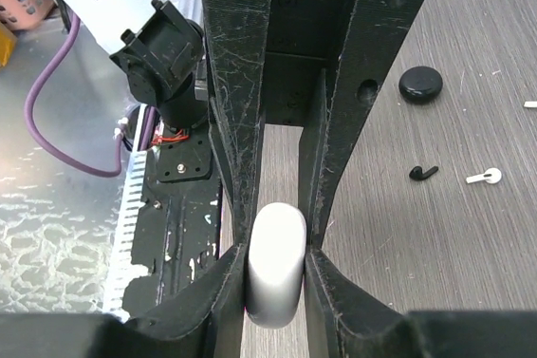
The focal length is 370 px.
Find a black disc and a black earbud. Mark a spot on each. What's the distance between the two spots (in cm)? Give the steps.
Black disc: pixel (421, 83), depth ≈ 42.6 cm
Black earbud: pixel (416, 175), depth ≈ 38.9 cm
Gap across the image ≈ 11.1 cm
Depth gap = 42.6 - 38.9 = 3.7 cm
Total distance = sqrt(gap across the image^2 + depth gap^2) = sqrt(11.1^2 + 3.7^2) = 11.7 cm
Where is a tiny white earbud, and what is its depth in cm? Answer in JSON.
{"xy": [492, 175], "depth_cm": 37.4}
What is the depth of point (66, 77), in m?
0.60
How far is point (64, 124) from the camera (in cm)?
54.7
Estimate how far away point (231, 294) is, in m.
0.10
